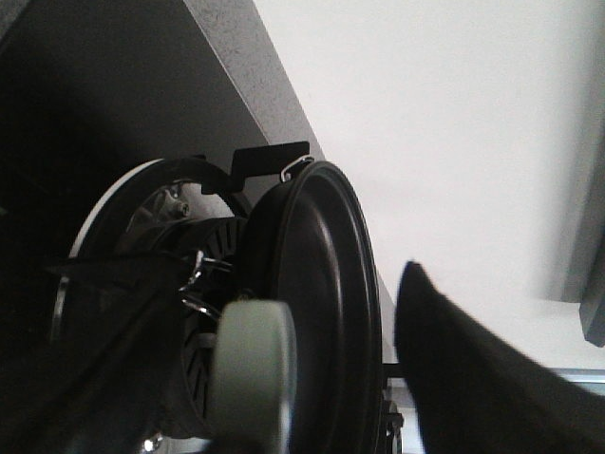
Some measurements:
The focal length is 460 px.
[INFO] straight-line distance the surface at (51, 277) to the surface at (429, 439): 15.3cm
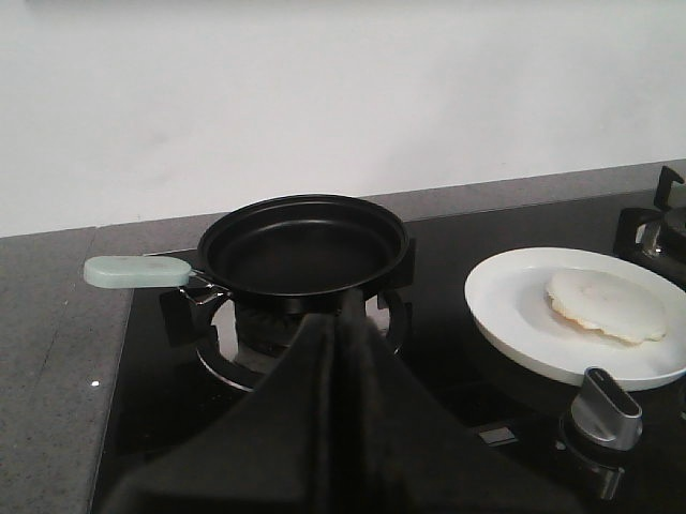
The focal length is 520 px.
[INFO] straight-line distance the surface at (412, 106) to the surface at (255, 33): 21.5cm
